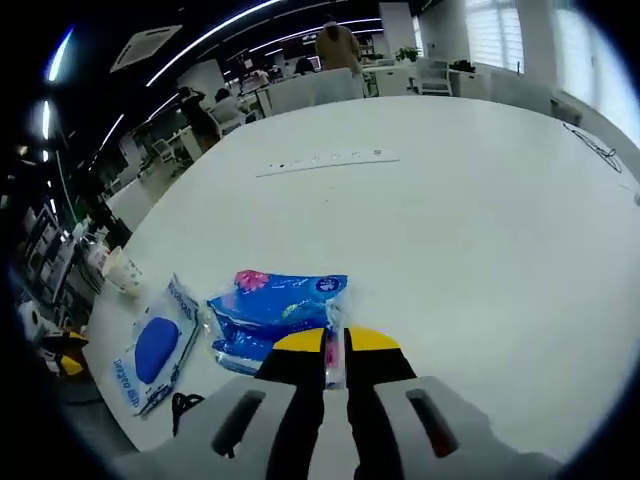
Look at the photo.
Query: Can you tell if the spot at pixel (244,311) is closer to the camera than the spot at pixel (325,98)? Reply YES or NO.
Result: YES
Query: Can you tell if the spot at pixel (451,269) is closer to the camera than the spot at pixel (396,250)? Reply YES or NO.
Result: YES
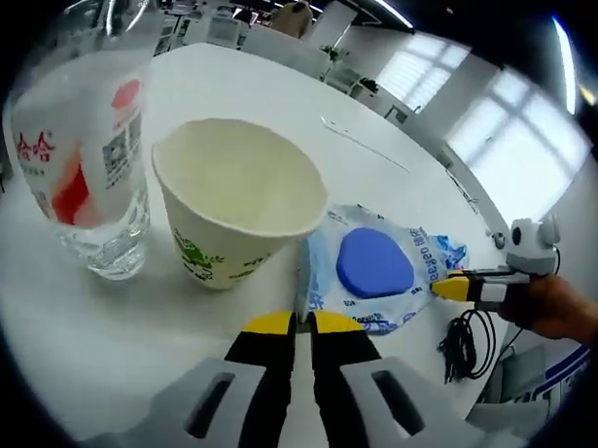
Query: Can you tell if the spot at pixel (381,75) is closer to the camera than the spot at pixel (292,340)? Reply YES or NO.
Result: NO
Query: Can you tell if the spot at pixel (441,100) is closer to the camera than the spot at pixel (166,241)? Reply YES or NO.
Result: NO
